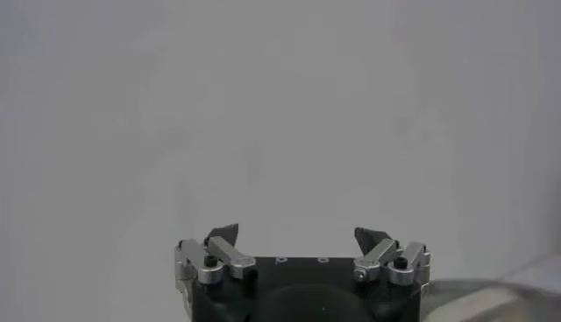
Seen from the camera, the point at [252, 171] lies at a depth of 0.497m.
Of the point at [500, 255] and the point at [266, 146], nearest the camera position is the point at [266, 146].
Of the pair the point at [163, 279] and the point at [471, 113], the one farther out is the point at [471, 113].
In camera coordinates, the point at [209, 16] has a depth of 0.463m.
From where the picture was taken, the point at [19, 182] is about 0.420m away.
